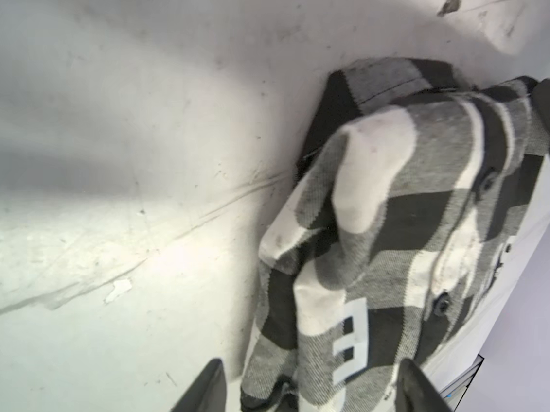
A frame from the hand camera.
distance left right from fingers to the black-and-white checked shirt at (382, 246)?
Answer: Right 2.9 centimeters
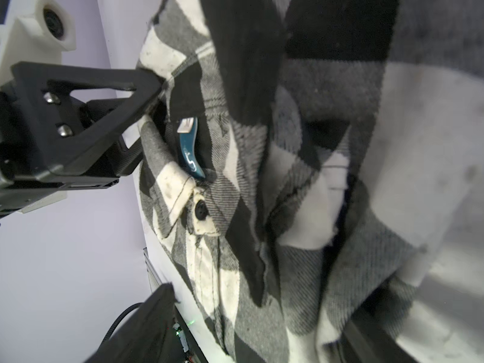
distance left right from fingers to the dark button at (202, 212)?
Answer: Left 2.6 centimeters
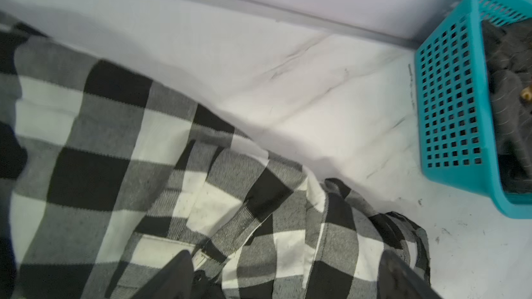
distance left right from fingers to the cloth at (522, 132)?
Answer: Right 25.3 centimeters
